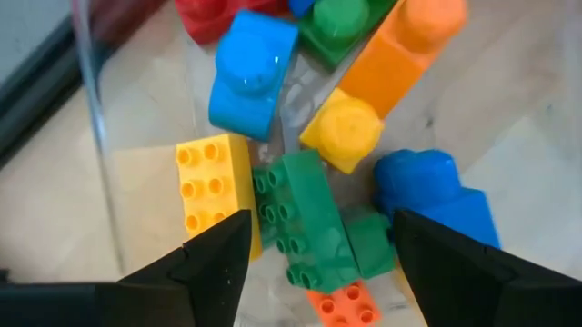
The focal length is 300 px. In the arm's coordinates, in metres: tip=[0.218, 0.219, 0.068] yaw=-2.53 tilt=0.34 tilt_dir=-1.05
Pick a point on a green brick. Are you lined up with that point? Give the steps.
Green brick: at (300, 218)
Going straight down, the gripper lands at: (313, 206)
Gap right in the picture ≈ -0.006 m
Gap up in the picture ≈ -0.005 m
Picture right, in the arm's axes = (cos(yaw), sin(yaw)) = (cos(-2.53), sin(-2.53)) = (-0.819, -0.574)
Picture up, in the arm's axes = (-sin(yaw), cos(yaw)) = (0.574, -0.819)
Move = gap right × picture right + gap up × picture up = -0.006 × (-0.819, -0.574) + (-0.005) × (0.574, -0.819) = (0.002, 0.008) m
Target = tip + move = (0.218, 0.219) + (0.002, 0.008) = (0.220, 0.227) m
Length of the move = √(0.002² + 0.008²) = 0.008 m
Lined up (within 0.02 m)? 0.008 < 0.02, so yes
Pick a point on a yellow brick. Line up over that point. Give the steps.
Yellow brick: at (205, 185)
Going straight down, the gripper lands at: (313, 206)
Gap right in the picture ≈ -0.052 m
Gap up in the picture ≈ 0.010 m
Picture right, in the arm's axes = (cos(yaw), sin(yaw)) = (cos(-2.53), sin(-2.53)) = (-0.819, -0.574)
Picture up, in the arm's axes = (-sin(yaw), cos(yaw)) = (0.574, -0.819)
Move = gap right × picture right + gap up × picture up = -0.052 × (-0.819, -0.574) + 0.010 × (0.574, -0.819) = (0.048, 0.022) m
Target = tip + move = (0.218, 0.219) + (0.048, 0.022) = (0.266, 0.241) m
Length of the move = √(0.048² + 0.022²) = 0.053 m
Already lined up (within 0.02 m)? 0.053 ≥ 0.02, so no
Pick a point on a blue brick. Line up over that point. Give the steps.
Blue brick: at (247, 70)
Going straight down, the gripper lands at: (313, 206)
Gap right in the picture ≈ -0.029 m
Gap up in the picture ≈ 0.061 m
Picture right, in the arm's axes = (cos(yaw), sin(yaw)) = (cos(-2.53), sin(-2.53)) = (-0.819, -0.574)
Picture up, in the arm's axes = (-sin(yaw), cos(yaw)) = (0.574, -0.819)
Move = gap right × picture right + gap up × picture up = -0.029 × (-0.819, -0.574) + 0.061 × (0.574, -0.819) = (0.059, -0.033) m
Target = tip + move = (0.218, 0.219) + (0.059, -0.033) = (0.277, 0.186) m
Length of the move = √(0.059² + (-0.033)²) = 0.068 m
Already lined up (within 0.02 m)? 0.068 ≥ 0.02, so no
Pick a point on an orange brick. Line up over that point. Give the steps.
Orange brick: at (414, 41)
Going straight down, the gripper lands at: (313, 206)
Gap right in the picture ≈ 0.046 m
Gap up in the picture ≈ 0.076 m
Picture right, in the arm's axes = (cos(yaw), sin(yaw)) = (cos(-2.53), sin(-2.53)) = (-0.819, -0.574)
Picture up, in the arm's axes = (-sin(yaw), cos(yaw)) = (0.574, -0.819)
Move = gap right × picture right + gap up × picture up = 0.046 × (-0.819, -0.574) + 0.076 × (0.574, -0.819) = (0.006, -0.089) m
Target = tip + move = (0.218, 0.219) + (0.006, -0.089) = (0.224, 0.130) m
Length of the move = √(0.006² + (-0.089)²) = 0.089 m
Already lined up (within 0.02 m)? 0.089 ≥ 0.02, so no
